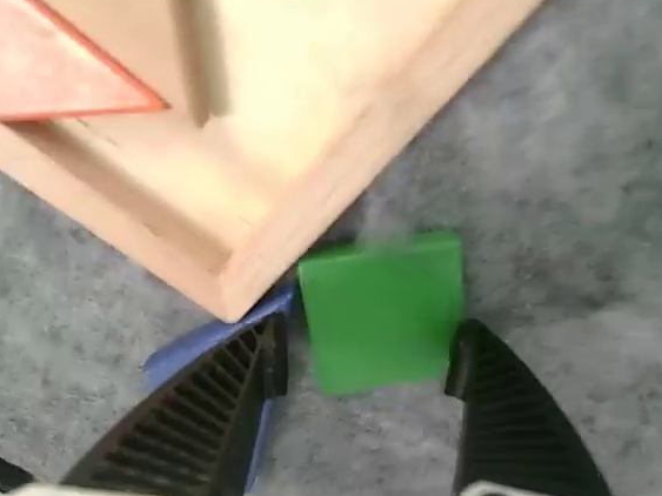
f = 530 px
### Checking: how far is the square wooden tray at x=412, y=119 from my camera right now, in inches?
4.1 in

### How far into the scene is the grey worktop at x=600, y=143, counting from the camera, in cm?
11.0 cm

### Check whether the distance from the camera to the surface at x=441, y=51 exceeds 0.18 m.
No

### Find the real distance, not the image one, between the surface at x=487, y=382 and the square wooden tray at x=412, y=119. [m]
0.053 m

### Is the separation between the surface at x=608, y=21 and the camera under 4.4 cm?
No

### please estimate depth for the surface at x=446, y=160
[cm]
11.3 cm

